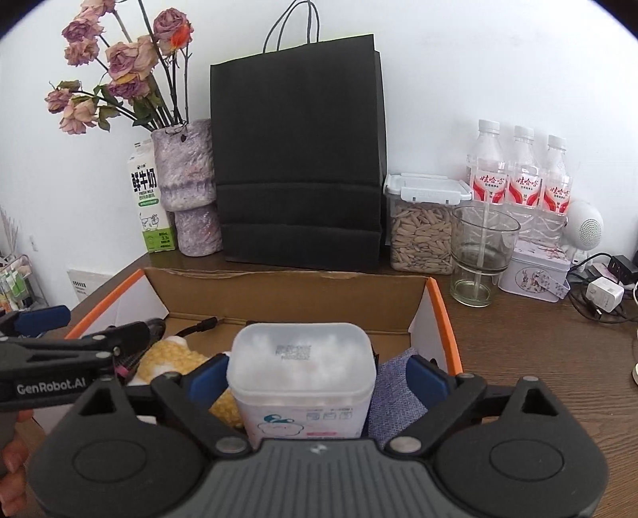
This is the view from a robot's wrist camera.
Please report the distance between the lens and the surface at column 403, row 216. 37.2 centimetres
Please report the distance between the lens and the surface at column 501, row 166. 34.7 centimetres
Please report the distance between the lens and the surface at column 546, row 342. 26.6 centimetres
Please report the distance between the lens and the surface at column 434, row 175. 42.2 centimetres
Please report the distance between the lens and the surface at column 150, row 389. 7.7 centimetres
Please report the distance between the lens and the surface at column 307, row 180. 38.3 centimetres
